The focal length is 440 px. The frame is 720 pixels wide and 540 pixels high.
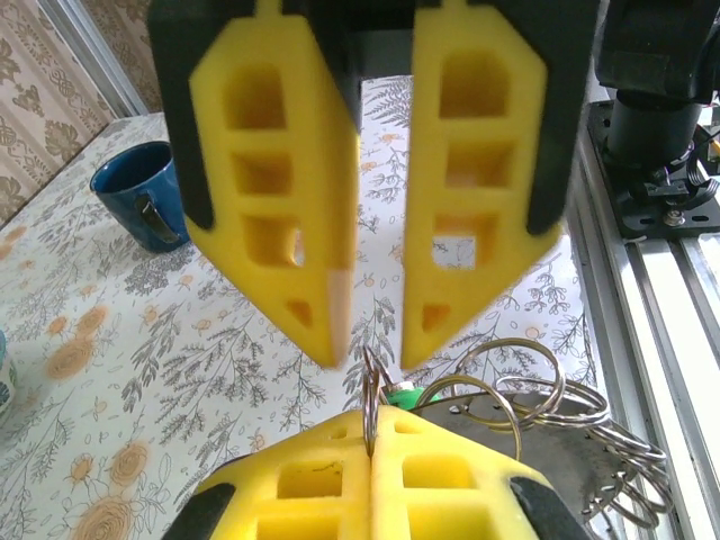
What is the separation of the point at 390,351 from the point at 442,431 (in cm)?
24.4

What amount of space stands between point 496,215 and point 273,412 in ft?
0.906

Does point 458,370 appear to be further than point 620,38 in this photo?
No

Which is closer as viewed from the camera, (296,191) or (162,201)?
(296,191)

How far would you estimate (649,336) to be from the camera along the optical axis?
285 mm

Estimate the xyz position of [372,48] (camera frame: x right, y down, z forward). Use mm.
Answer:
(2, -54, 106)

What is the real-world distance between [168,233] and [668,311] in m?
0.419

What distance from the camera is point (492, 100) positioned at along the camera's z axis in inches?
2.70

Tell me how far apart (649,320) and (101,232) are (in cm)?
56.7

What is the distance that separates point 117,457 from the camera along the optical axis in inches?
12.34

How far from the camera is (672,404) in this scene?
25.4 cm

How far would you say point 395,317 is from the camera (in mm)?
342

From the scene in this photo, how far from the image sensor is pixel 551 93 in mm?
63

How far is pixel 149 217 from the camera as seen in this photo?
0.399m

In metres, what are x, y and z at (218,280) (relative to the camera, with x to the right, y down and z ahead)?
(-0.138, 0.010, 0.418)

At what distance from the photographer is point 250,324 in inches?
14.59

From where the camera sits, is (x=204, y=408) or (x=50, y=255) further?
(x=50, y=255)
